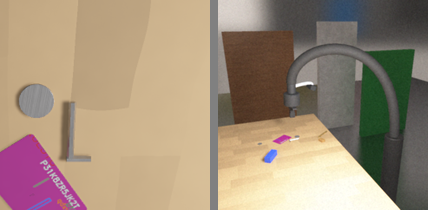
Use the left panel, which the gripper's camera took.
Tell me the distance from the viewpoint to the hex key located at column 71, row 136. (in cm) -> 25.6 centimeters
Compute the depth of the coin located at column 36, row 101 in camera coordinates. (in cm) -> 24.5 centimeters
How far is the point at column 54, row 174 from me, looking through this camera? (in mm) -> 268 millimeters
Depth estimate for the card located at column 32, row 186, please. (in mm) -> 268 millimeters
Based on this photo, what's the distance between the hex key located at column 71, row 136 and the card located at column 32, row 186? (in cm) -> 5.5 centimeters
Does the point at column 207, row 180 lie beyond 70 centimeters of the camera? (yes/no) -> no
